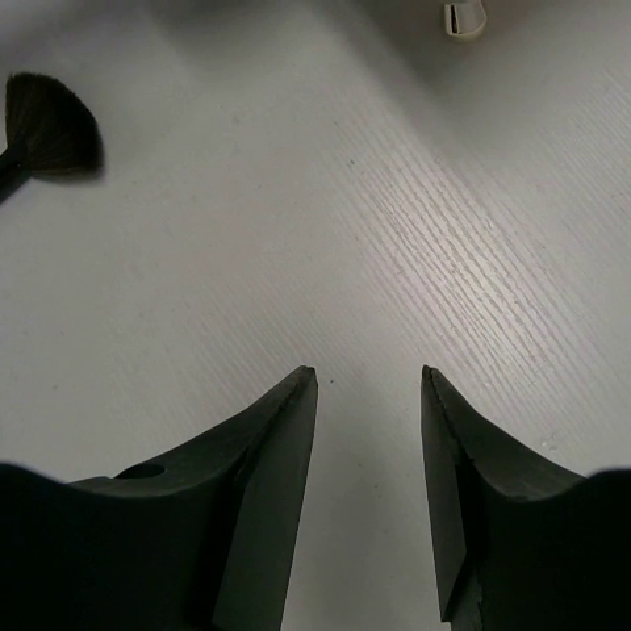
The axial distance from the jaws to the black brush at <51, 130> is 17.5 centimeters.
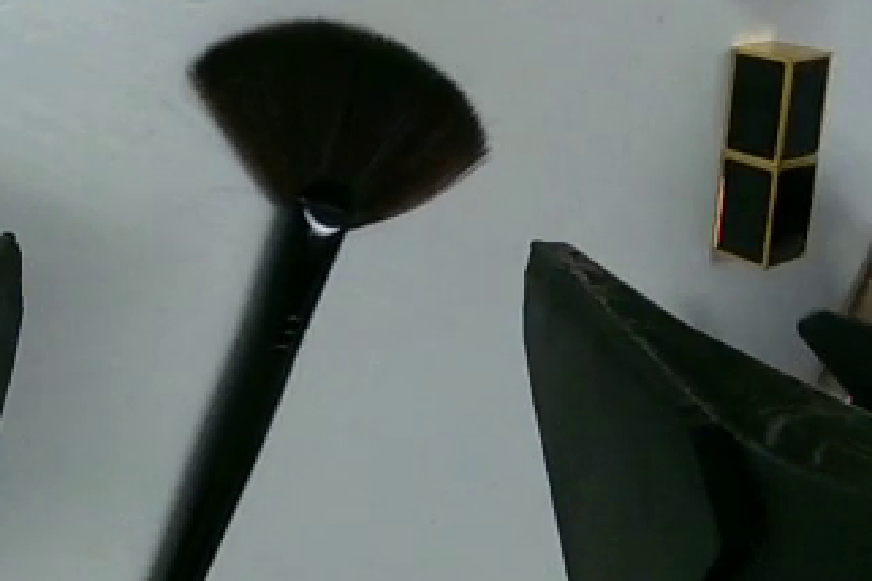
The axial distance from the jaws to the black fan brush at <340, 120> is 9.1 centimeters.
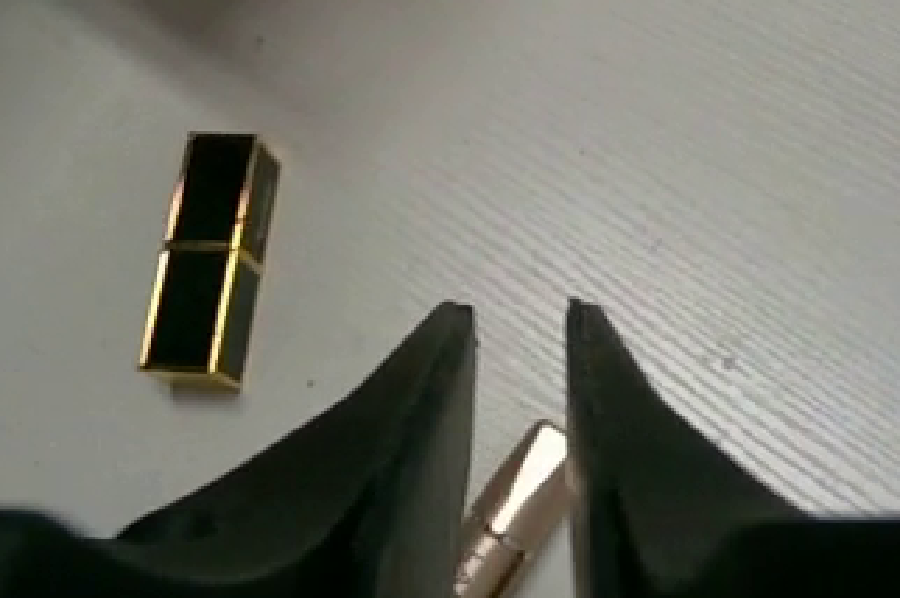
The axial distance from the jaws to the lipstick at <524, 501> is 4.1 centimeters.
